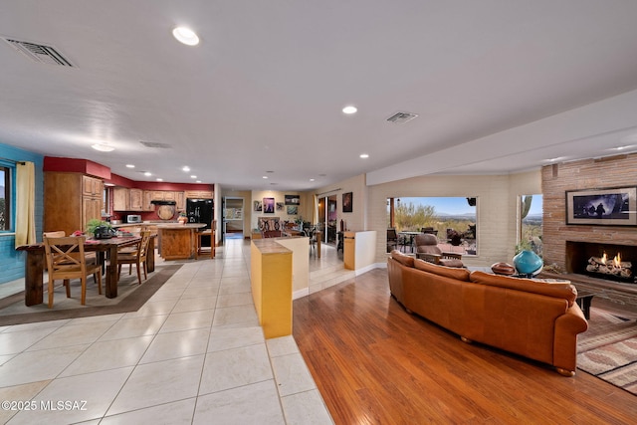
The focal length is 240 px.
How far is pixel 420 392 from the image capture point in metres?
2.07

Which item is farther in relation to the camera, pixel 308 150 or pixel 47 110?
pixel 308 150

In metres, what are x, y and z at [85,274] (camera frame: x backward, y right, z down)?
(-3.30, -3.23, 0.85)

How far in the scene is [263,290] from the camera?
2633 millimetres

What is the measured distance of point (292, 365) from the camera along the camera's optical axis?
2234mm

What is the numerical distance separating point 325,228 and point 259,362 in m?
8.36

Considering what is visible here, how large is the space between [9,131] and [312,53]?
486cm

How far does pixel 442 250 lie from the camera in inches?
272

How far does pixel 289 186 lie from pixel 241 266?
5.25m

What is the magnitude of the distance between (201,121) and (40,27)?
160 cm

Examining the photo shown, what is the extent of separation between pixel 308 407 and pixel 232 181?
814 centimetres

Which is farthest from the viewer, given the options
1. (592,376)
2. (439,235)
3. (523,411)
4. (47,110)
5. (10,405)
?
(439,235)

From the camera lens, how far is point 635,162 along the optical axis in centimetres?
412

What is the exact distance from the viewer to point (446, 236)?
23.0 feet

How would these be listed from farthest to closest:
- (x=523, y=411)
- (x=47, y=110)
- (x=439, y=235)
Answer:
(x=439, y=235), (x=47, y=110), (x=523, y=411)

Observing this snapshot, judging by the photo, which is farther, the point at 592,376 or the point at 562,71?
the point at 592,376

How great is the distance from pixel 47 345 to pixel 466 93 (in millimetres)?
4604

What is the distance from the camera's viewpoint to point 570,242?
4.98 m

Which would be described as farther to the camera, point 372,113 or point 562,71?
point 372,113

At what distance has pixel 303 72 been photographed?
1966 millimetres

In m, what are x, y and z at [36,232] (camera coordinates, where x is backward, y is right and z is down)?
(-4.90, -5.79, 0.41)

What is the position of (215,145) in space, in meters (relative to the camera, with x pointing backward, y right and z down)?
(-4.17, -1.80, -1.17)

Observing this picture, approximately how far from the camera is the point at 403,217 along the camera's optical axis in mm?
7129
